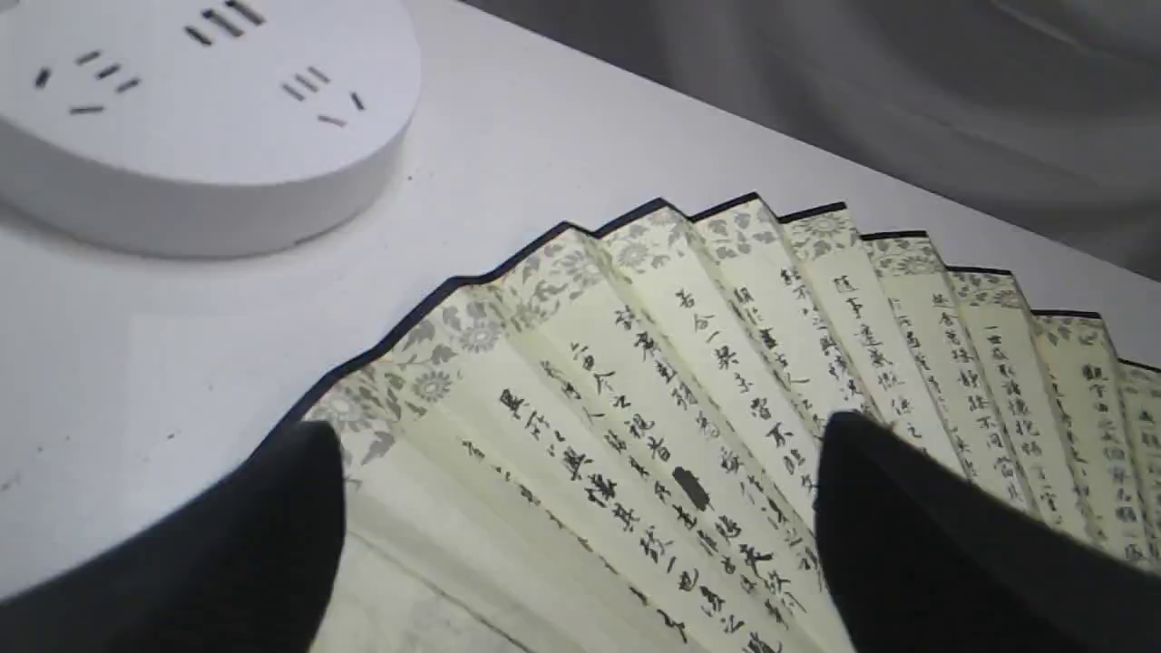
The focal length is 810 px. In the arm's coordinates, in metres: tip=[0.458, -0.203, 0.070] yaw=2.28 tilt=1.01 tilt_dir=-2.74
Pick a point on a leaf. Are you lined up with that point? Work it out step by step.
Leaf: pixel (421, 332)
Spot straight below the gripper: (385, 617)
Offset right in the image: about 0.001 m
Offset up in the image: about 0.083 m
Image right, in the arm's axes = (cos(yaw), sin(yaw)) = (cos(2.28), sin(2.28)) = (-0.651, 0.759)
Image up, in the arm's axes = (-sin(yaw), cos(yaw)) = (-0.759, -0.651)
Move = offset right * image right + offset up * image up = 0.001 * (-0.651, 0.759) + 0.083 * (-0.759, -0.651) = (-0.064, -0.053) m
Target = tip + move = (0.458, -0.203) + (-0.064, -0.053) = (0.394, -0.256) m
Length of the move = sqrt((-0.064)^2 + (-0.053)^2) = 0.083 m
Lined up (within 0.02 m)? 0.083 >= 0.02, so no
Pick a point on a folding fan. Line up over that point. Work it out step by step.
Folding fan: pixel (606, 386)
Spot straight below the gripper: (385, 617)
Offset right in the image: about 0.065 m
Offset up in the image: about 0.077 m
Image right, in the arm's axes = (cos(yaw), sin(yaw)) = (cos(2.28), sin(2.28)) = (-0.651, 0.759)
Image up, in the arm's axes = (-sin(yaw), cos(yaw)) = (-0.759, -0.651)
Move = offset right * image right + offset up * image up = 0.065 * (-0.651, 0.759) + 0.077 * (-0.759, -0.651) = (-0.101, -0.001) m
Target = tip + move = (0.458, -0.203) + (-0.101, -0.001) = (0.357, -0.204) m
Length of the move = sqrt((-0.101)^2 + (-0.001)^2) = 0.101 m
Lined up before the move (within 0.02 m)? 0.101 >= 0.02, so no
